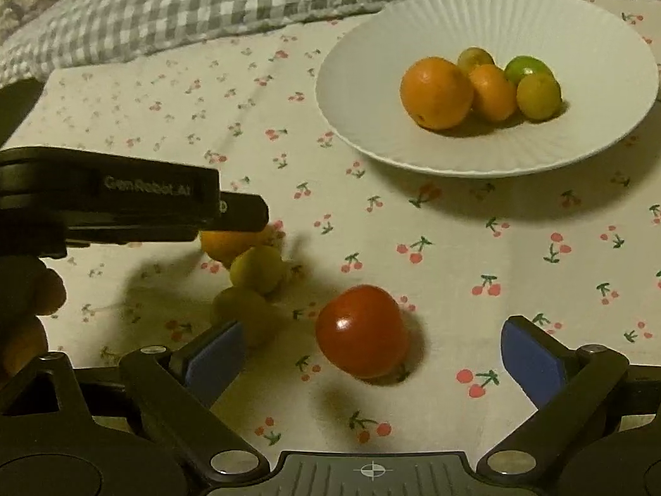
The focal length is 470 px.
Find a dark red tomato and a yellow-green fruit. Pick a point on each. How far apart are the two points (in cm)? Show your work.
Dark red tomato: pixel (361, 331), depth ≈ 17.8 cm
Yellow-green fruit: pixel (259, 268), depth ≈ 22.7 cm
Gap in the image plane ≈ 5.5 cm
Depth gap = 22.7 - 17.8 = 4.9 cm
Distance = sqrt(gap in the image plane^2 + depth gap^2) = sqrt(5.5^2 + 4.9^2) = 7.4 cm
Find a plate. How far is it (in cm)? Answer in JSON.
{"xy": [603, 65], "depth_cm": 26.6}
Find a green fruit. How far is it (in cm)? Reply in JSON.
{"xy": [523, 65], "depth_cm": 27.7}
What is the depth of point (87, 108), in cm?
45.4
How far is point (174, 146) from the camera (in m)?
0.35
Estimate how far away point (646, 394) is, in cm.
7.7
